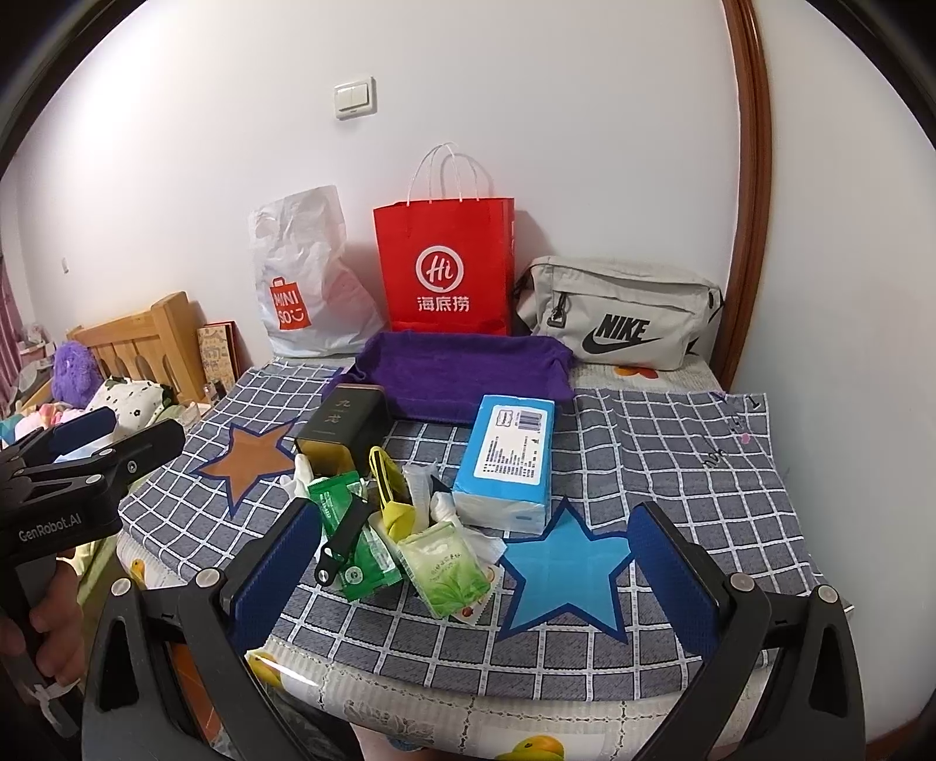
How wide should I open the fingers to get around the blue tissue pack located at (502, 490)? (in cm) Format: JSON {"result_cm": 8.9}
Between the blue tissue pack located at (502, 490) and the light green tissue pack located at (443, 569), which is further from where the shot was taken? Format: JSON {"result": "blue tissue pack"}
what is distance between the light green tissue pack located at (443, 569) and the blue star located at (567, 569)
(in cm) Format: JSON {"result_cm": 12.0}
